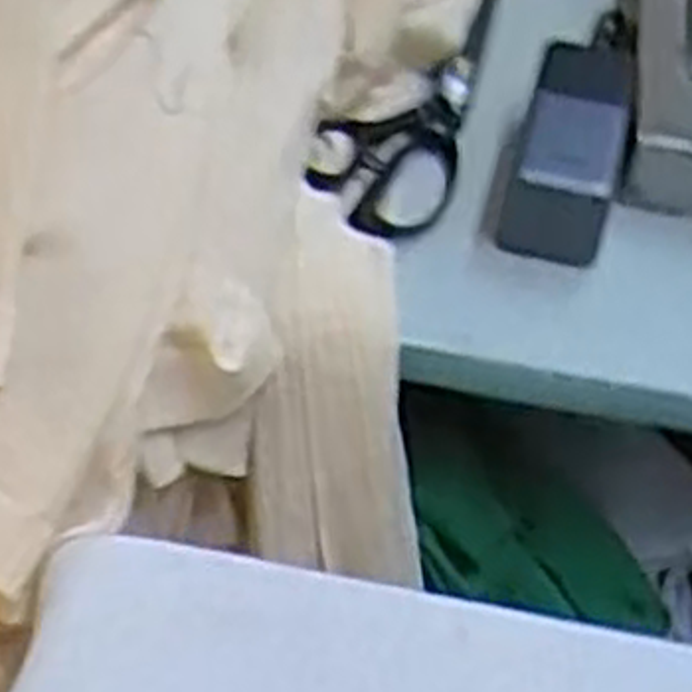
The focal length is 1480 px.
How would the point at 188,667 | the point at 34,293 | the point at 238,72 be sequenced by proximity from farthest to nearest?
the point at 238,72 → the point at 34,293 → the point at 188,667

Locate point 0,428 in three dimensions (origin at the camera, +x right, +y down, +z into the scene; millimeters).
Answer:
(-148, 35, 636)

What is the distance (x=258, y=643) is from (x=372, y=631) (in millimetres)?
47

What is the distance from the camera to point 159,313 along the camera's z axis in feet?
2.124

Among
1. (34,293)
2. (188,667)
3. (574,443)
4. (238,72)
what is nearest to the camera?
(188,667)

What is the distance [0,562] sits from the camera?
635 millimetres

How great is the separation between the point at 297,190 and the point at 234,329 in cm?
9.7

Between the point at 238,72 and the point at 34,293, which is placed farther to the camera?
the point at 238,72

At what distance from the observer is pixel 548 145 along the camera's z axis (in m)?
0.760

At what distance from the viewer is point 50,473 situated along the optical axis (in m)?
0.644

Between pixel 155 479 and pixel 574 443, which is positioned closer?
pixel 155 479

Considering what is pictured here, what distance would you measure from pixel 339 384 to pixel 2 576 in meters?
0.187

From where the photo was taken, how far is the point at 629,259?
0.777 meters

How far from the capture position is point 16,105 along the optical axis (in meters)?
0.673

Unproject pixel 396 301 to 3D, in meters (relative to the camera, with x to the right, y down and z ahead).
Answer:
(0.025, -0.022, 0.726)

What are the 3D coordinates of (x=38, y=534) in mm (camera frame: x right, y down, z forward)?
(-133, 82, 636)

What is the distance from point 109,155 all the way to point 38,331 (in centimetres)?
9.0

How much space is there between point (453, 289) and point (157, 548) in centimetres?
21.6

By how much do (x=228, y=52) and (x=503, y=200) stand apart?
16.5cm

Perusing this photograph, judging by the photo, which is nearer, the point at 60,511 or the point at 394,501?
the point at 60,511

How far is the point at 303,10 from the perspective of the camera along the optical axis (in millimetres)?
790

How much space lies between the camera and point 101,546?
24.51 inches

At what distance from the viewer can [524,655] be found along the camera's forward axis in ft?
1.924
